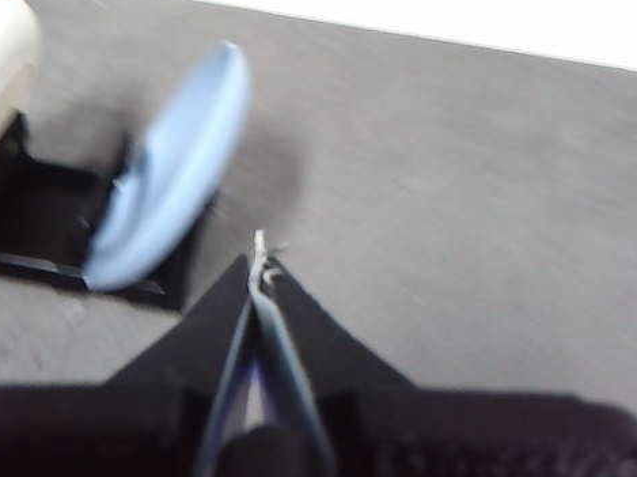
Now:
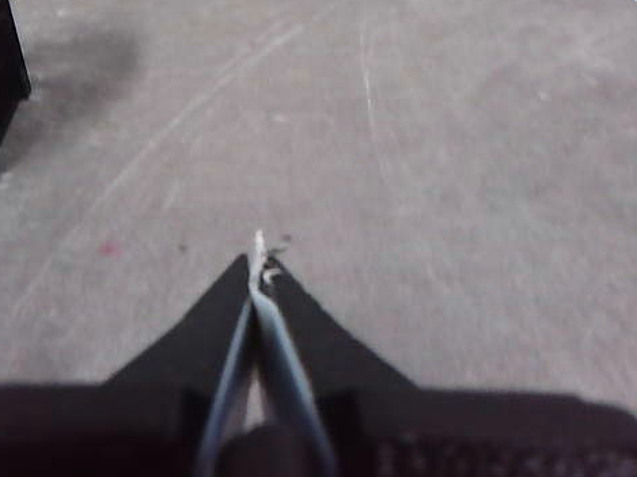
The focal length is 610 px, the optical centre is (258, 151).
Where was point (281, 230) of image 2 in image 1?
hidden
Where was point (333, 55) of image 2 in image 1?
[470, 217]
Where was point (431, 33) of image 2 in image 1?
[565, 212]
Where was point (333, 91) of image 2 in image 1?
[462, 268]
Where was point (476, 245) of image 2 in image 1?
out of view
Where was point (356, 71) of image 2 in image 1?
[487, 246]
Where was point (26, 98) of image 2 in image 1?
[211, 204]
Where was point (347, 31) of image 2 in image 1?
[488, 188]
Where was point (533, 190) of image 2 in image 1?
hidden
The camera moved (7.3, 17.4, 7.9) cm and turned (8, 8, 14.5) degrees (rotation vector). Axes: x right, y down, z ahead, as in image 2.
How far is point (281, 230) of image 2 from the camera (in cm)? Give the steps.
In image 1: hidden, so can't triangulate
Depth ≈ 31.8 cm
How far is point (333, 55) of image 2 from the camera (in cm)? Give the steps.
In image 1: (470, 217)
Lens distortion: small
With the camera's turn undone = (470, 217) rotated by (-8, -8, -14.5) degrees = (402, 256)
Shift in y = 256 - 55 = 201 px
Pixels from centre = 256 - 151 = 105 px
Depth = (focal length * move down - pixels from centre * move ahead) / shift = (610 * 17.4 - 105 * 7.9) / 201 = (10614 - 829.5) / 201 = 9784.5 / 201 = 48.7 cm
